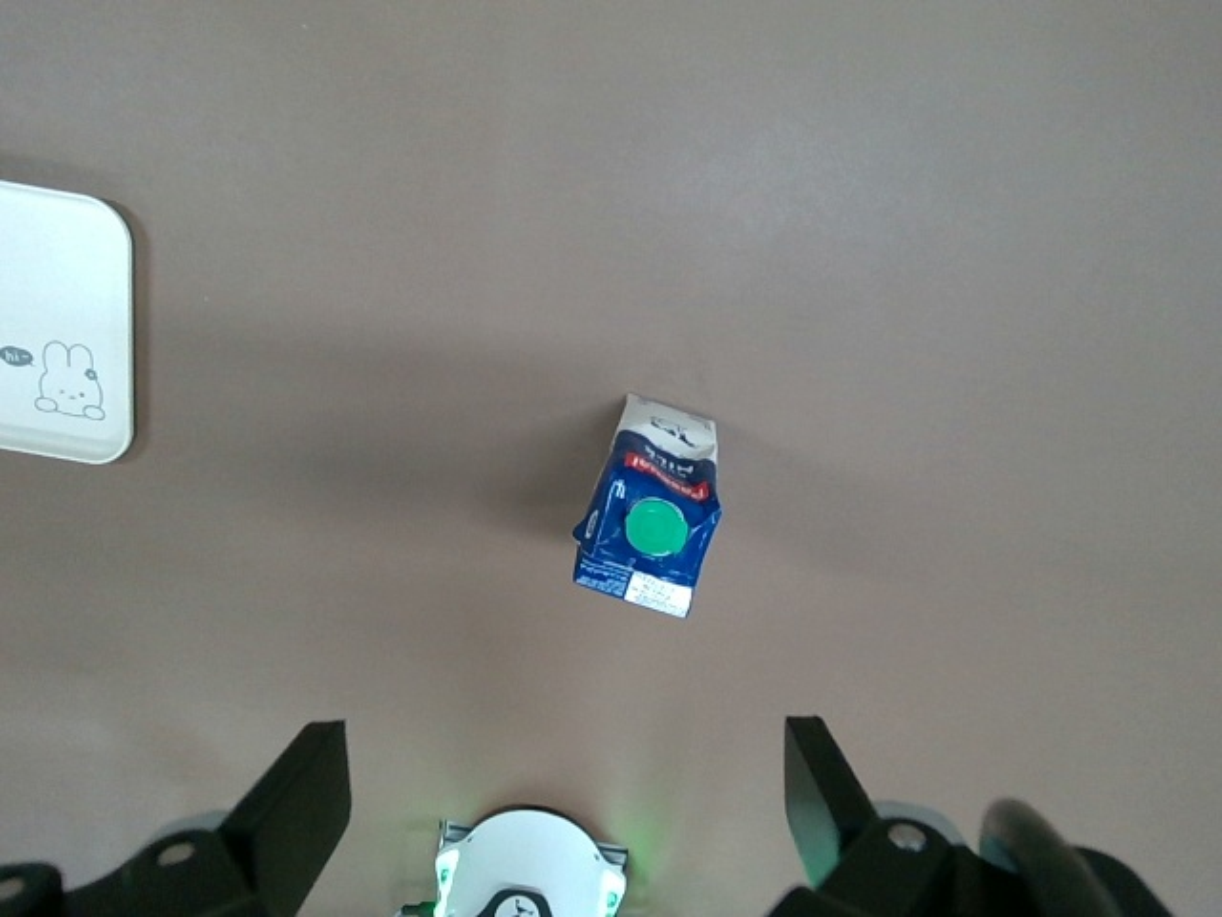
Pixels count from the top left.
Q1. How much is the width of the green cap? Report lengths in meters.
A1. 0.034

